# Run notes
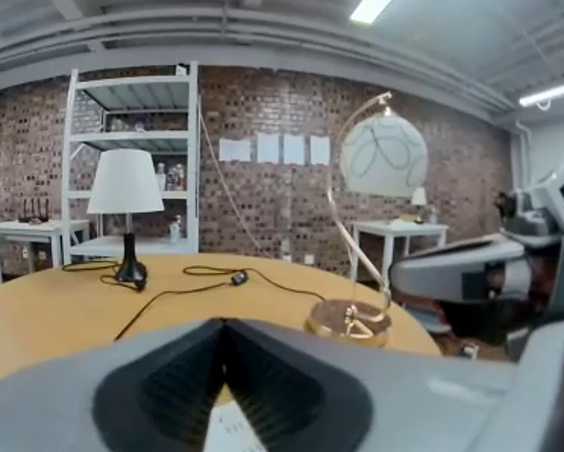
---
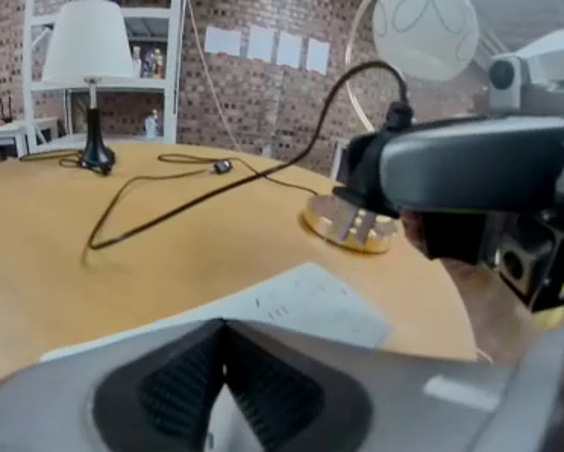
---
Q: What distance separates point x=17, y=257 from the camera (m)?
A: ~0.12 metres.
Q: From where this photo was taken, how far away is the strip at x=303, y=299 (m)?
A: ~0.16 metres.
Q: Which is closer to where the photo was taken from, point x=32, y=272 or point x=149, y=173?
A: Point x=32, y=272.
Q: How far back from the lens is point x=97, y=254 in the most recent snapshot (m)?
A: ~0.17 metres.
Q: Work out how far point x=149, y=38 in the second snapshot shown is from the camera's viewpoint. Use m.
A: ~1.12 metres.
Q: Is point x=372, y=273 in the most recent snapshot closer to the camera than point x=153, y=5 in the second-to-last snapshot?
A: Yes.
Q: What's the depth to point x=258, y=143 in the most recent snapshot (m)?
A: ~1.89 metres.
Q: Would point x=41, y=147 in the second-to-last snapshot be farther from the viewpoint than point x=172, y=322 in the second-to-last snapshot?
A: Yes.
